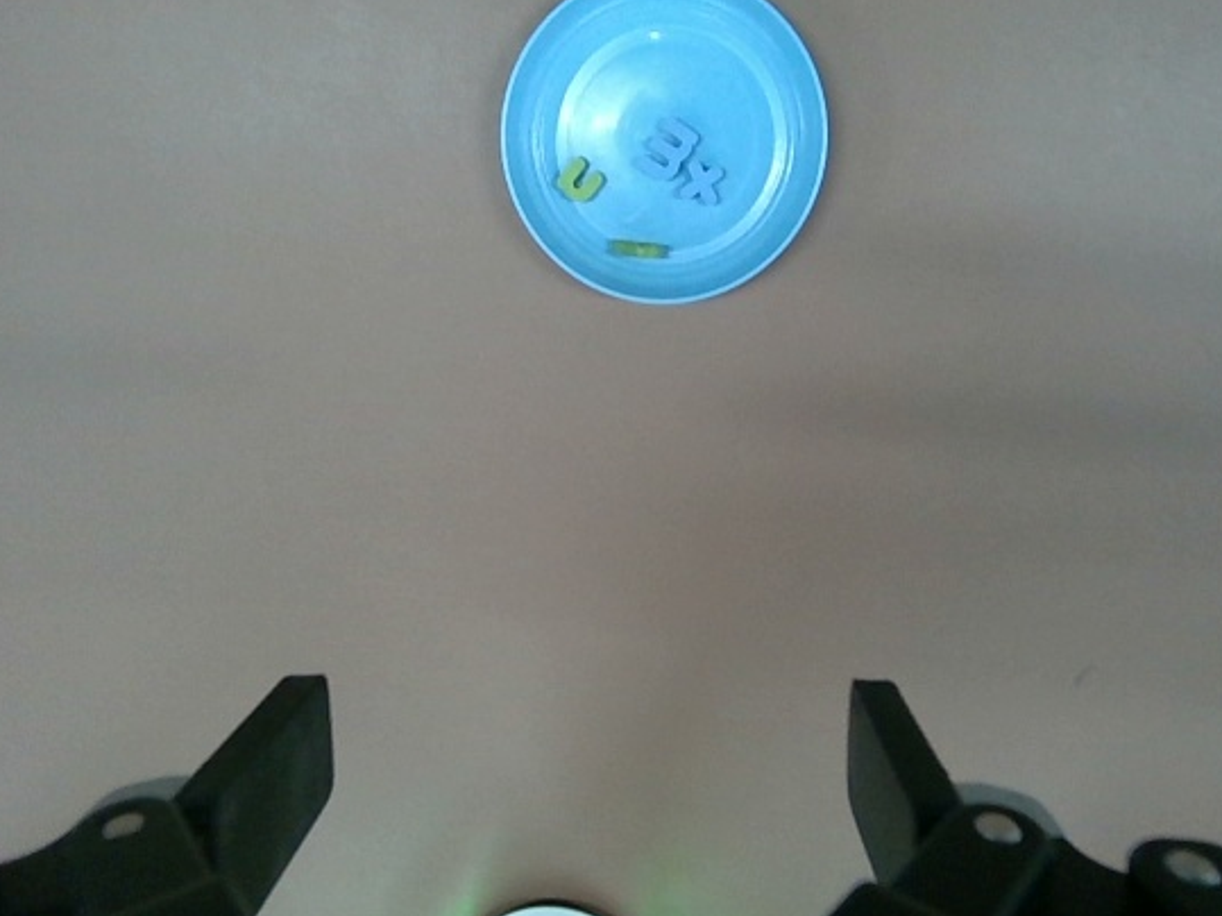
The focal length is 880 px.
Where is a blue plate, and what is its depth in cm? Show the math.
Pixel: (665, 116)
Endpoints: (502, 134), (826, 134)
Size in the image = 826 - 502 = 324 px
Physical size ~ 19.8 cm
Depth = focal length * physical size / size in the image = 880 * 19.8 / 324 = 53.8 cm
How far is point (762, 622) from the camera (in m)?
0.648
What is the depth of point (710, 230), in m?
0.566
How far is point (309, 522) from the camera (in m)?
0.640
